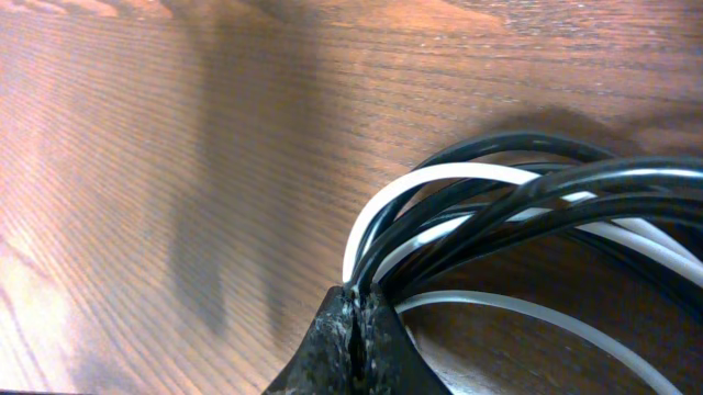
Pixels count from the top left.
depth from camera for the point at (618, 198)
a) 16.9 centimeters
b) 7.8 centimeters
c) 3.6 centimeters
b
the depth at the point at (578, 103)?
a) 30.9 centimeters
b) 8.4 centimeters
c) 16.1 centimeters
b
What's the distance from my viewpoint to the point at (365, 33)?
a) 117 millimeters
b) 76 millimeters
a
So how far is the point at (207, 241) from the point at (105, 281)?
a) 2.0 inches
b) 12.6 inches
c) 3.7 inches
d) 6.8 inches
c
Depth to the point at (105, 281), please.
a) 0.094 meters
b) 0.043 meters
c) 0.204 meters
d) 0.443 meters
c
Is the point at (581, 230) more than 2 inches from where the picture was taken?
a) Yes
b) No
a
